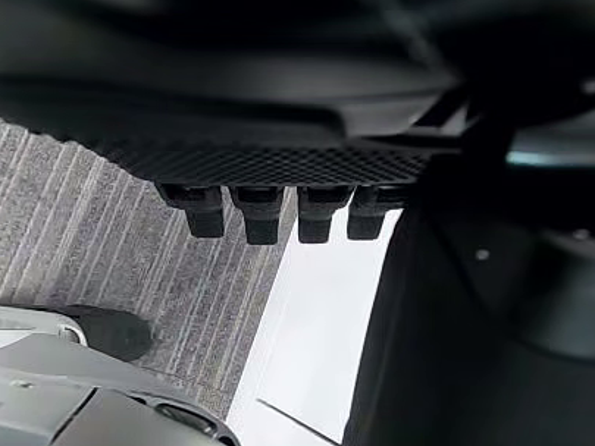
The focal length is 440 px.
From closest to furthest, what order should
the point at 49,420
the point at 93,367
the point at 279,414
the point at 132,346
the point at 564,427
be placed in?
the point at 564,427, the point at 49,420, the point at 93,367, the point at 279,414, the point at 132,346

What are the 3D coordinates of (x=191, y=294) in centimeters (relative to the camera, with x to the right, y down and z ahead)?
(-14.9, 10.1, 60.9)

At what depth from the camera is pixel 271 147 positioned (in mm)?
69

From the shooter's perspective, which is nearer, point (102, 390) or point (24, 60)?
point (24, 60)

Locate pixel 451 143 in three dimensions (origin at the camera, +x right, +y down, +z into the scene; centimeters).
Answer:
(2.1, -1.0, 6.1)

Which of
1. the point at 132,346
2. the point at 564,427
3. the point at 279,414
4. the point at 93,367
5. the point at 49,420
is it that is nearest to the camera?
the point at 564,427

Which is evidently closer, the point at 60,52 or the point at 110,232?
the point at 60,52

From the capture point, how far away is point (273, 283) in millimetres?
654

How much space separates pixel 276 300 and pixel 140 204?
227 millimetres

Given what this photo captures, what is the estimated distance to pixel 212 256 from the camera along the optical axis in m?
0.627

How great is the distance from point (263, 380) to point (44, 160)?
0.394 meters

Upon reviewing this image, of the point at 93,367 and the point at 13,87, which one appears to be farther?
the point at 93,367

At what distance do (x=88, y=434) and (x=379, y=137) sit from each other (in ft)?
0.230

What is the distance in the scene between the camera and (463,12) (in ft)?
0.160

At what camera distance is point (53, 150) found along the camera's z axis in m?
0.578

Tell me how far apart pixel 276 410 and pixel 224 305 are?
0.209m

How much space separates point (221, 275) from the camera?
628mm

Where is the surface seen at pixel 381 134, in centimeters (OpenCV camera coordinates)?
(1.1, -1.1, 6.0)

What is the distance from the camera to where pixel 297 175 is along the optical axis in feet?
0.264

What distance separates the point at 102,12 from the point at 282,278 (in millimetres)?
586

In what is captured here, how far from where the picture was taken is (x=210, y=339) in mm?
610

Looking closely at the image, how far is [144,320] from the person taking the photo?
1.910 feet

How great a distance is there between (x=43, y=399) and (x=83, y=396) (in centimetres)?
1.0
